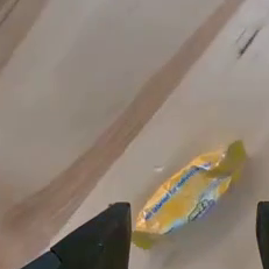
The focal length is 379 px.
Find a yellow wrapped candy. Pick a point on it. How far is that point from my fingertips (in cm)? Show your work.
Where the fingertips would meet: at (199, 220), depth ≈ 11.0 cm
Yellow wrapped candy: at (187, 191), depth ≈ 14.7 cm
Forward = object depth - fingertip depth = 14.7 - 11.0 = 3.7 cm
Right of the fingertips ≈ -0.1 cm
Down from the fingertips ≈ -0.5 cm
Distance = √(forward² + right² + down²) = √(3.7² + (-0.1)² + (-0.5)²) = 3.7 cm
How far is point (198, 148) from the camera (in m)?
0.16
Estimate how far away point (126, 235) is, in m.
0.09
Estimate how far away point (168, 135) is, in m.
0.16
